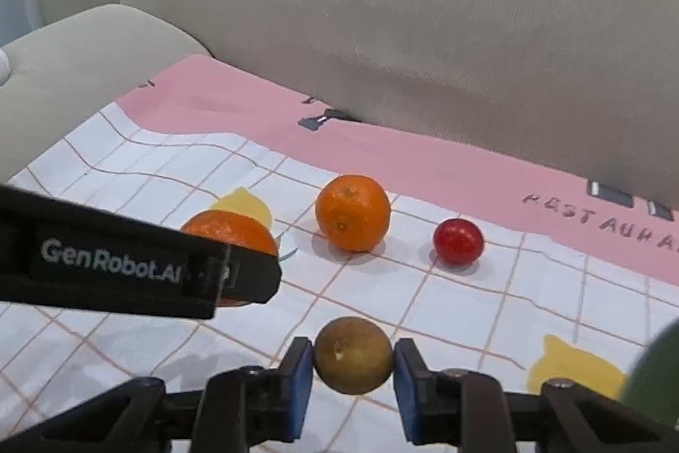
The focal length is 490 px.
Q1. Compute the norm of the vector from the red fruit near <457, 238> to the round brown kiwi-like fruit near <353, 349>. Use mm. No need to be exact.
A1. 178 millimetres

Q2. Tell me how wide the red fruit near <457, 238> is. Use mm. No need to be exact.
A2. 31 millimetres

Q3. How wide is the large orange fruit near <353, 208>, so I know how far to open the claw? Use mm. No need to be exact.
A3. 45 millimetres

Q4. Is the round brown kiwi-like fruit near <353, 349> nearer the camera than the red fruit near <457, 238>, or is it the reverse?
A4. the round brown kiwi-like fruit

